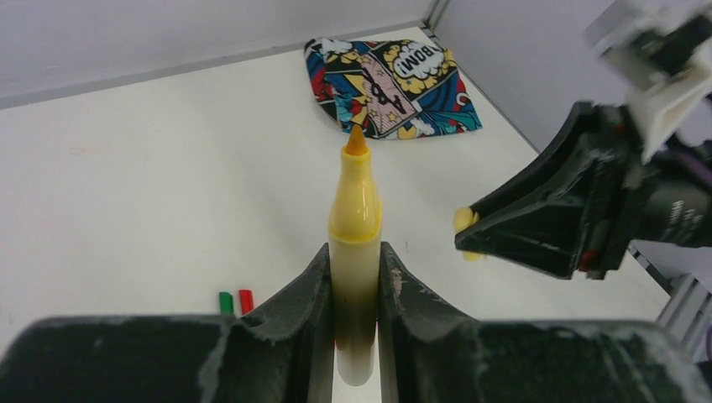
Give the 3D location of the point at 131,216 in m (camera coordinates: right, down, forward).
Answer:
(-0.262, 0.016, 0.410)

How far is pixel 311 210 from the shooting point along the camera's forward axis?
482mm

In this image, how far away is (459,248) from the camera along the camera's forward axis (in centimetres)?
27.5

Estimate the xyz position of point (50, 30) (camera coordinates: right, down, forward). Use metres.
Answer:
(-0.365, -0.202, 0.423)

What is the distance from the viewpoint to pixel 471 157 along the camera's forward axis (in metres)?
0.63

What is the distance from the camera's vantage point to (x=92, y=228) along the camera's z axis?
0.39 meters

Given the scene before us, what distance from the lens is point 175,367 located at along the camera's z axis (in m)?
0.03

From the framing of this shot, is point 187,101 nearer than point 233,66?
Yes

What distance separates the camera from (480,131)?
2.193ft

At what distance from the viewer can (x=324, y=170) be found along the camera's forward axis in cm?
52.1

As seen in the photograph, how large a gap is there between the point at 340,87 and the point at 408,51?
175 millimetres

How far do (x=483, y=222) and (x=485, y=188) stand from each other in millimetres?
362

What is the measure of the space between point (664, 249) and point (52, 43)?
0.99 m

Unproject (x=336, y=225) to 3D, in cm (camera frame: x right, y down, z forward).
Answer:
(-0.7, 0.6, 9.5)

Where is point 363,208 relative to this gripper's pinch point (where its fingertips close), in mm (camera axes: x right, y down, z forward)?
(2, -17, -57)

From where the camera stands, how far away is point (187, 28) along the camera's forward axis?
0.52 m

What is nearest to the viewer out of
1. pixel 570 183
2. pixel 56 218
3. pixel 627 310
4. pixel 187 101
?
pixel 570 183

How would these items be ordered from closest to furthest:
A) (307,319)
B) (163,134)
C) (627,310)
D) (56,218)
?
(307,319), (56,218), (163,134), (627,310)

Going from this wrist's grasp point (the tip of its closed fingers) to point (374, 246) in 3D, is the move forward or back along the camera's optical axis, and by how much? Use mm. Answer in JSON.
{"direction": "back", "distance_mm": 51}

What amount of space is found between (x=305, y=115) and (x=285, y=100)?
1.60 inches

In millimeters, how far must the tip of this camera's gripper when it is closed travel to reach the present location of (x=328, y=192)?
359

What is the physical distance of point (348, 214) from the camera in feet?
0.30

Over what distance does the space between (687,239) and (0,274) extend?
0.55m

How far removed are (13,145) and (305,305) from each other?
1.685ft

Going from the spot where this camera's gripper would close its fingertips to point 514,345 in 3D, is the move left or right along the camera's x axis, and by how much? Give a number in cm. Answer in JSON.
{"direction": "right", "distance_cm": 1.6}

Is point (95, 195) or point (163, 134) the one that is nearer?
point (95, 195)
